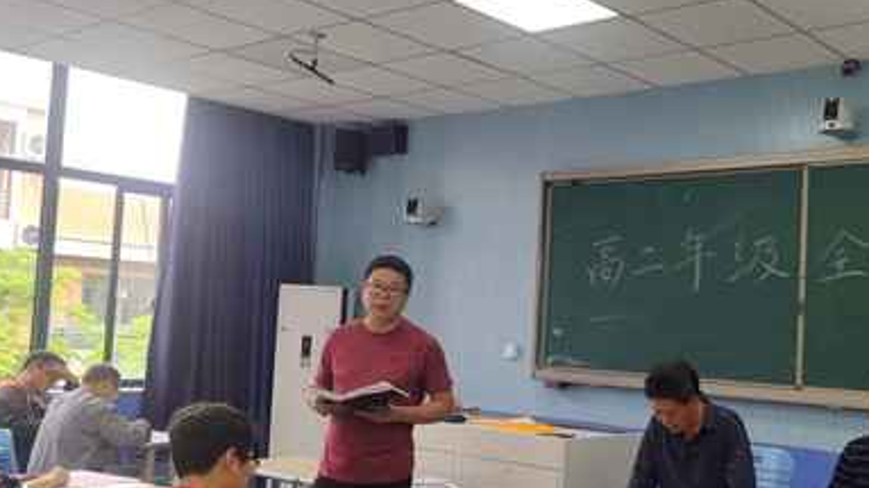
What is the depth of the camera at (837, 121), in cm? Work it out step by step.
Endpoints: (838, 96), (838, 140)
True size ~ 22.5 cm
Size in the image = 140 - 96 = 44 px
Focal length ~ 980 px
Distance = focal length * true size / size in the image = 980 * 22.5 / 44 = 501.1 cm
